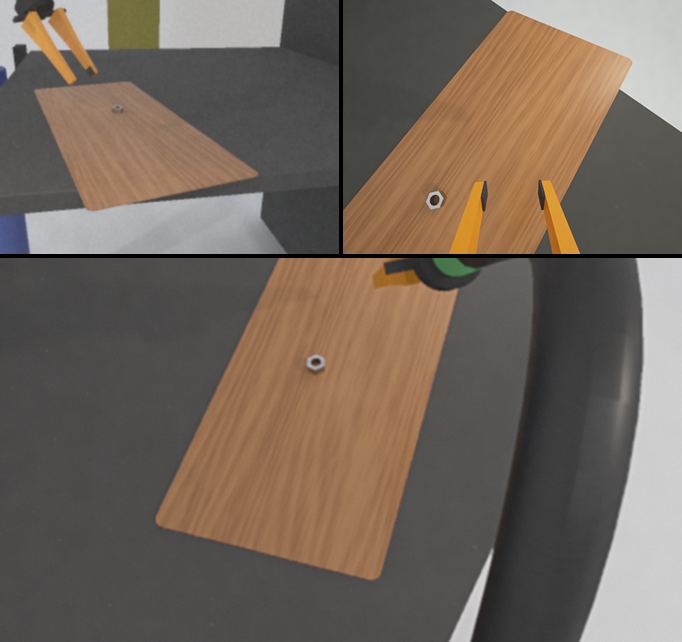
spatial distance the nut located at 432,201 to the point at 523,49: 26 centimetres.
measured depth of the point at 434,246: 19 centimetres.
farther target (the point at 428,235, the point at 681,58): The point at 681,58.
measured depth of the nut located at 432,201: 20 centimetres.
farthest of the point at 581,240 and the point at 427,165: The point at 427,165.
